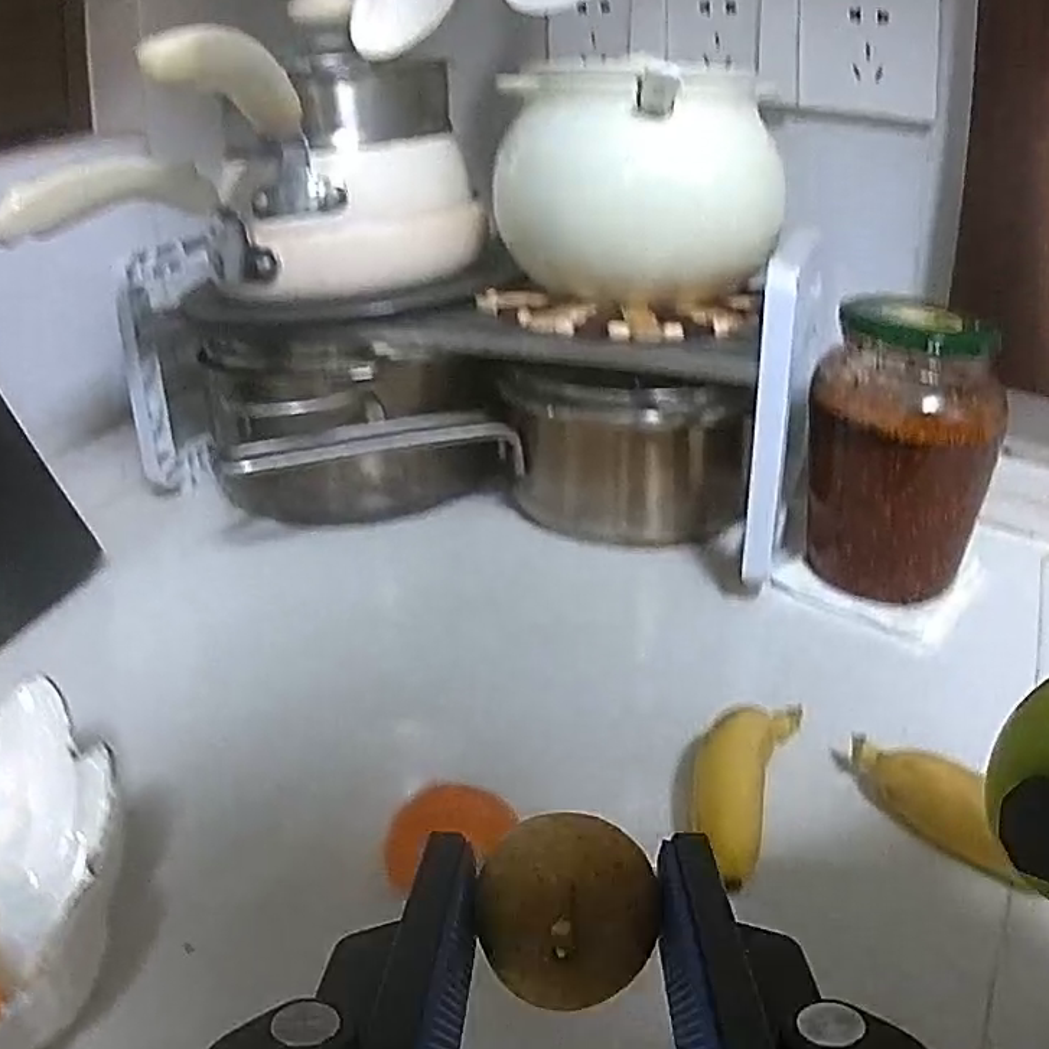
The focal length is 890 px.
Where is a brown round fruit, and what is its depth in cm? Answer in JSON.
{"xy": [566, 911], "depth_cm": 11.0}
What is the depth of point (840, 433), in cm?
40.8
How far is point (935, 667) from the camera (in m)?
0.403
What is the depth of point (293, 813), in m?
0.325
